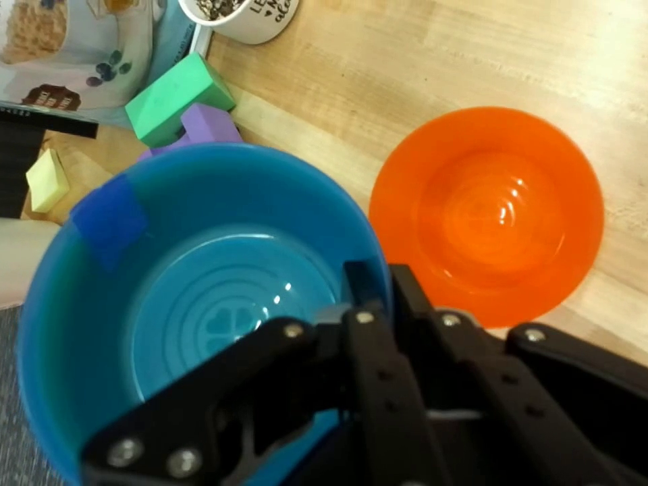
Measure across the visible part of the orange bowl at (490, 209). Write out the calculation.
True size ~ 12.2 cm
Edges: (409, 133), (574, 290)
Apparent size = sqrt((574 - 409)**2 + (290 - 133)**2) = 228 px
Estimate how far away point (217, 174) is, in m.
0.186
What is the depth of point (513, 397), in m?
0.090
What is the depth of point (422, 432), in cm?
7.9
